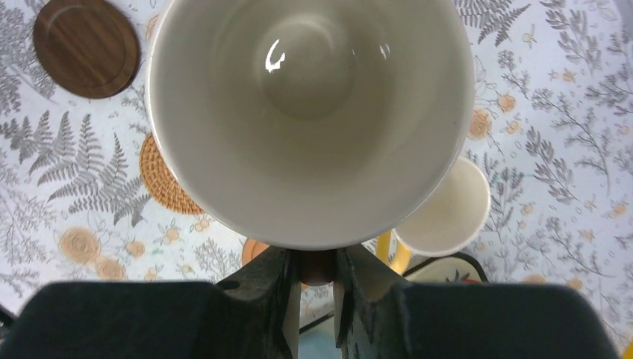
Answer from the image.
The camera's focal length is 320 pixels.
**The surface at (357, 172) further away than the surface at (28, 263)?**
no

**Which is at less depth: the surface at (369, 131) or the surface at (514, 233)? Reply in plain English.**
Depth-wise, of the surface at (369, 131) and the surface at (514, 233), the nearer is the surface at (369, 131).

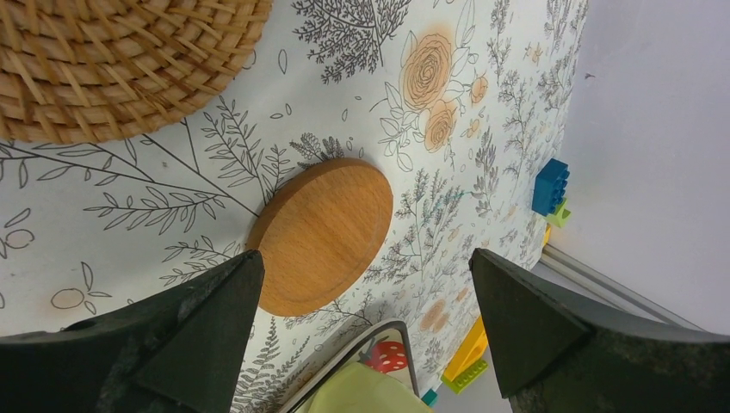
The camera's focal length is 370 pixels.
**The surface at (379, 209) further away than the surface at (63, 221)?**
yes

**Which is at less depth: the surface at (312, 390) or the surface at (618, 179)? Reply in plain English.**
Depth-wise, of the surface at (312, 390) and the surface at (618, 179), the nearer is the surface at (312, 390).

